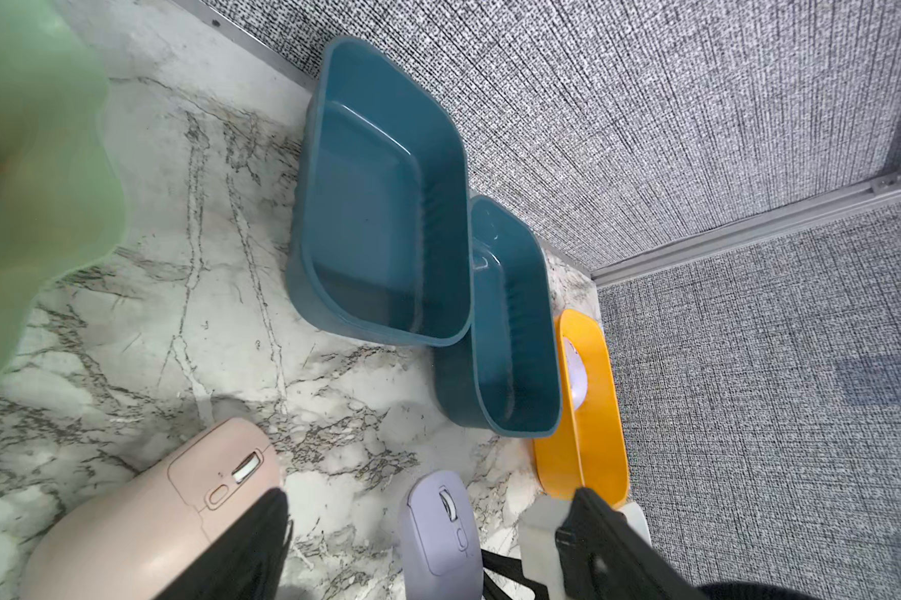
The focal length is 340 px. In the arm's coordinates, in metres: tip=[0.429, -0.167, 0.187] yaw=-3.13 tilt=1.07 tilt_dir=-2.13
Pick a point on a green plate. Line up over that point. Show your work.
Green plate: at (24, 83)
Spot straight below the gripper: (243, 477)
Error right in the image ≈ -0.126 m
Error up in the image ≈ 0.160 m
Image right, in the arm's axes = (cos(yaw), sin(yaw)) = (cos(-3.13), sin(-3.13)) = (-1.000, -0.012)
Image up, in the arm's axes = (-sin(yaw), cos(yaw)) = (0.012, -1.000)
Move = error right * image right + error up * image up = -0.126 * (-1.000, -0.012) + 0.160 * (0.012, -1.000) = (0.128, -0.158) m
Target = tip + move = (0.429, -0.167) + (0.128, -0.158) = (0.557, -0.325) m
Length of the move = sqrt(0.128^2 + (-0.158)^2) = 0.203 m
Lined up already (within 0.02 m)? 0.203 >= 0.02, so no
